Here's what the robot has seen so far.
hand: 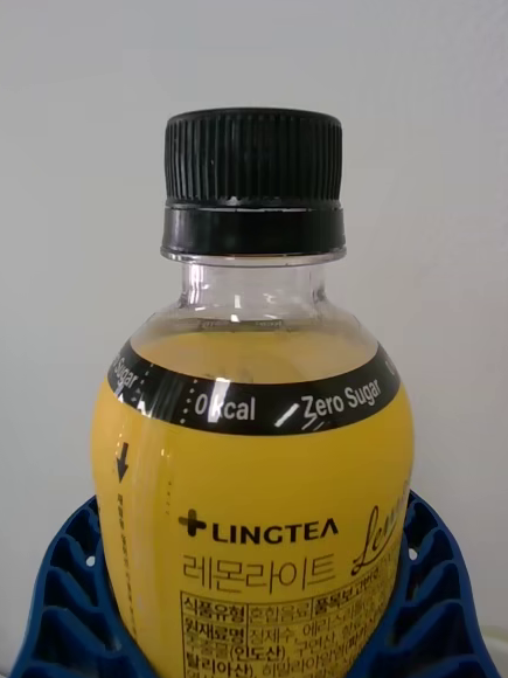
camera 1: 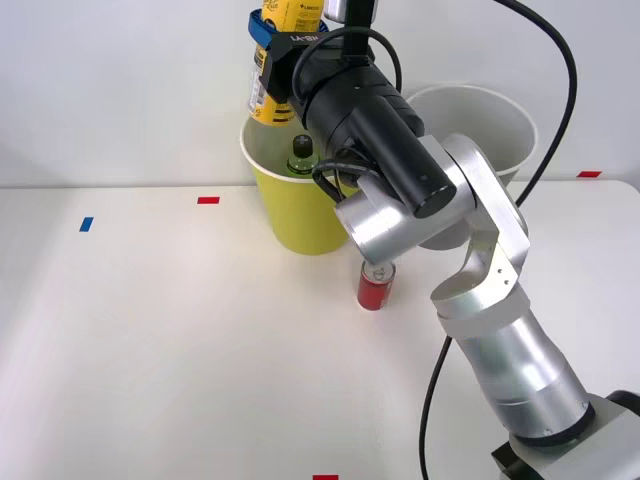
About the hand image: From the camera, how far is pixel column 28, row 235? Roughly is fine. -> It's about 14 inches away.
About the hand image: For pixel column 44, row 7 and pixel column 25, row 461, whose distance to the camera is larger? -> I'd go with pixel column 25, row 461.
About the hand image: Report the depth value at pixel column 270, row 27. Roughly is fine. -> Approximately 10 inches.
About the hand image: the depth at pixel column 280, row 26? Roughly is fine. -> Its depth is about 10 inches.
